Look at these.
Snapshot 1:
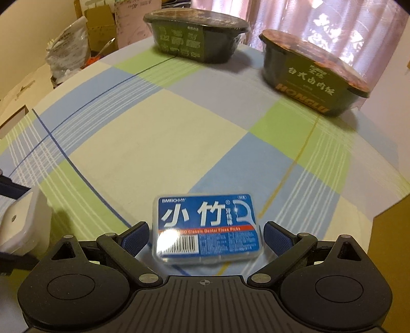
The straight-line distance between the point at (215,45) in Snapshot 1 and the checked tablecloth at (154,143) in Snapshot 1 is 20.7 cm.
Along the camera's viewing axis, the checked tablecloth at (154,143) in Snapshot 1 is 19.9 cm out.
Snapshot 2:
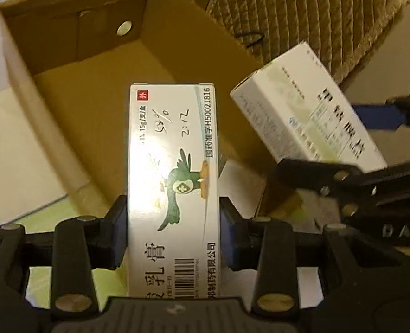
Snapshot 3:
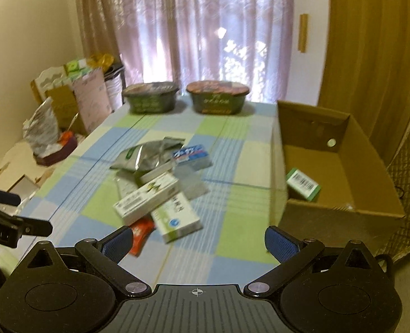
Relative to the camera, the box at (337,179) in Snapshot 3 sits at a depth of 43.8 cm.
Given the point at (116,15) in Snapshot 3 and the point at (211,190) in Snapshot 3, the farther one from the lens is the point at (116,15) in Snapshot 3.
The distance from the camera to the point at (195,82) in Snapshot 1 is 26.2 cm.
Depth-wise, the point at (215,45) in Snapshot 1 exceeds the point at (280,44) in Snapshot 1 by 6.1 cm.
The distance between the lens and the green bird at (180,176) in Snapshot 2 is 13.6 cm.
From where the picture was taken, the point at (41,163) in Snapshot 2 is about 36.7 cm away.
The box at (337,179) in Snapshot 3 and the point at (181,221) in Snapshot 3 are 38.0 cm apart.
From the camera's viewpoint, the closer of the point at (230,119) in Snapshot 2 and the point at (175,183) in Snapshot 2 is the point at (175,183) in Snapshot 2.
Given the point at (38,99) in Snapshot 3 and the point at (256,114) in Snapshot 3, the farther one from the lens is the point at (38,99) in Snapshot 3.
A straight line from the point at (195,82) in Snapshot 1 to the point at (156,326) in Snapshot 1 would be 28.9 cm long.
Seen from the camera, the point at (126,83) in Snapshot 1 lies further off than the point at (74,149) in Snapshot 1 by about 6.6 cm.
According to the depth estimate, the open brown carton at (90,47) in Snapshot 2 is 44.8 cm from the camera.
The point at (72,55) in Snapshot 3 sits 146.3 cm from the camera.
